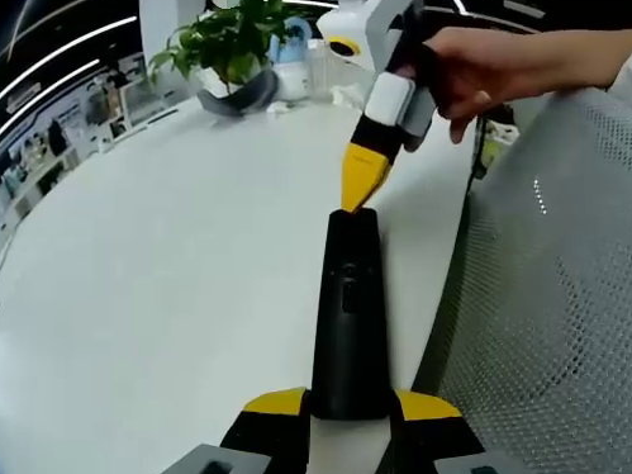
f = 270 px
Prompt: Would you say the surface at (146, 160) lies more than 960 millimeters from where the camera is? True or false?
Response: false

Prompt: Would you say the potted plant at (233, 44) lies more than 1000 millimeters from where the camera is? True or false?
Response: false

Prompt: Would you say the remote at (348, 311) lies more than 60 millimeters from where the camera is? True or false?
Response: true

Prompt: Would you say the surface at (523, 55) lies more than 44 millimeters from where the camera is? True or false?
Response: true

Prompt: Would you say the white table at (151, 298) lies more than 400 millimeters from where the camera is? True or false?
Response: false

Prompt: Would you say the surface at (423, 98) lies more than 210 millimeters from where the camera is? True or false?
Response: false

